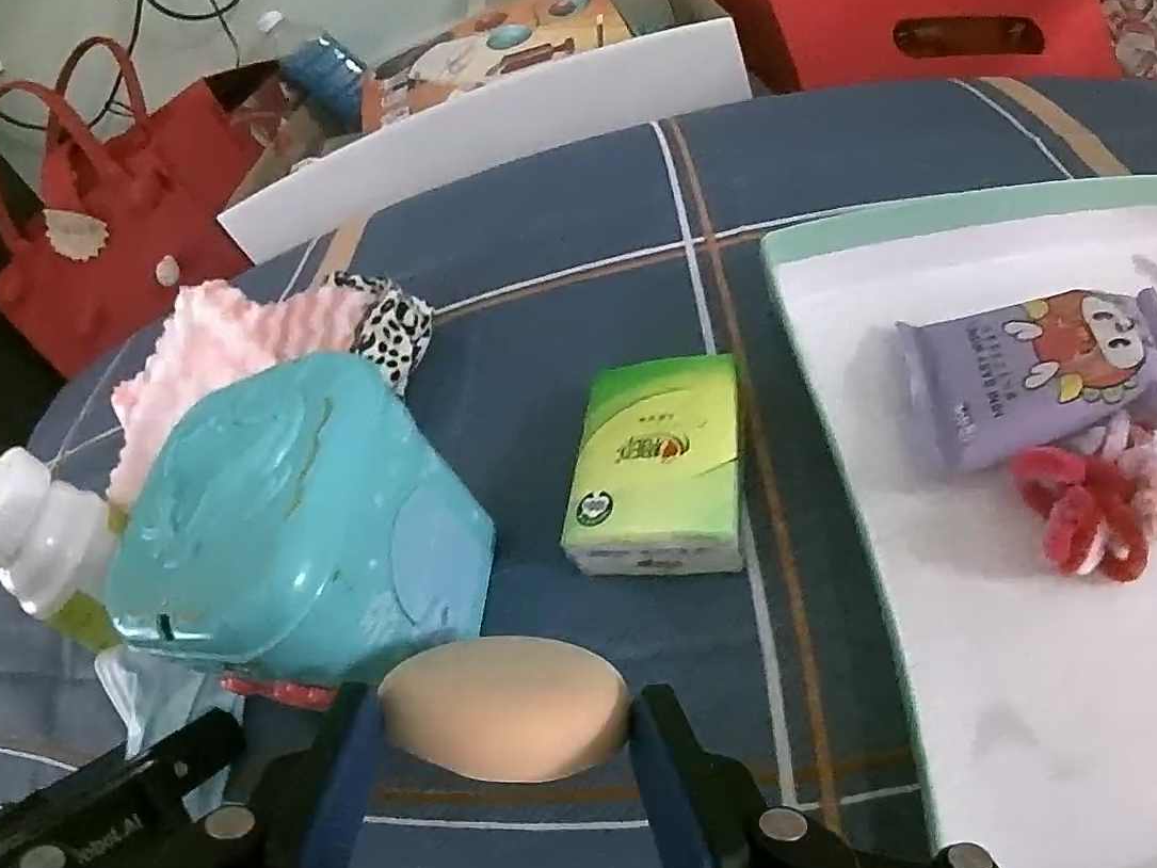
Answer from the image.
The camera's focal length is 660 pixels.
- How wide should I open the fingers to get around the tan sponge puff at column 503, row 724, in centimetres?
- 2.6 centimetres.
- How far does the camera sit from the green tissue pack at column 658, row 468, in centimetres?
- 17.1 centimetres.
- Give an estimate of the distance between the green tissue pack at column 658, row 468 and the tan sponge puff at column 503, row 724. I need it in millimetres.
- 92 millimetres.
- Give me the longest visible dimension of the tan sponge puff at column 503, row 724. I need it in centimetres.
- 4.3 centimetres.
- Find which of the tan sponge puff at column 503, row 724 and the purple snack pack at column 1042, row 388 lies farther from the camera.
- The purple snack pack.
